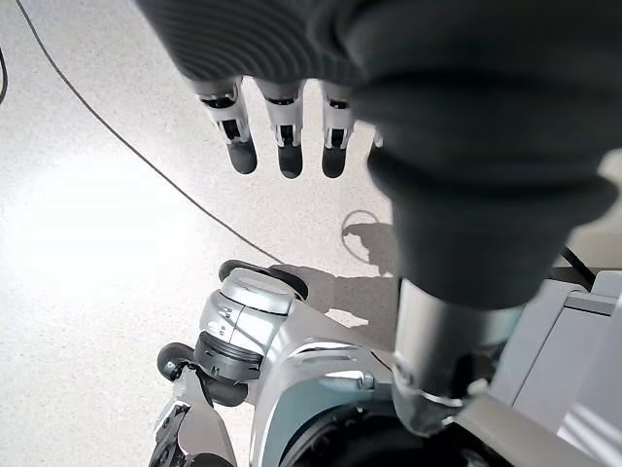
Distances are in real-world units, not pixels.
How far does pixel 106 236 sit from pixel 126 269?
0.073 m

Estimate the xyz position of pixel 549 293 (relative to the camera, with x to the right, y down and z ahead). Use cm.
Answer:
(56.1, 8.4, 70.1)

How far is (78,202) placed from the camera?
58.5 centimetres

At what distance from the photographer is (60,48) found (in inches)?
22.75

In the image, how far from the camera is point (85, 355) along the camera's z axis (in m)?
0.582

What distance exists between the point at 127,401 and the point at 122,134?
524 mm

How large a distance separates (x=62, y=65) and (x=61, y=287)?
424mm

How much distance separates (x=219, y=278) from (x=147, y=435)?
0.337m

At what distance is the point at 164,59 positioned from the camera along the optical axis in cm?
60.3

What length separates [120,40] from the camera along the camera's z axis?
0.591 meters

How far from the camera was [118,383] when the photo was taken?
1.939 feet

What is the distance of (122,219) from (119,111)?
0.691 feet

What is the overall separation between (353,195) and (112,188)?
52.4 centimetres

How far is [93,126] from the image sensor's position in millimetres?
589

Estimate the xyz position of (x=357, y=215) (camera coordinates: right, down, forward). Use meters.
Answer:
(0.127, -0.105, 0.750)

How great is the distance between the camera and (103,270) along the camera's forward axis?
23.27 inches

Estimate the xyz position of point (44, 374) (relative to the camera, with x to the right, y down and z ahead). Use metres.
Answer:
(-0.495, 0.221, 0.569)

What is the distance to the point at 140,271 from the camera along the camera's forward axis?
1.979 ft
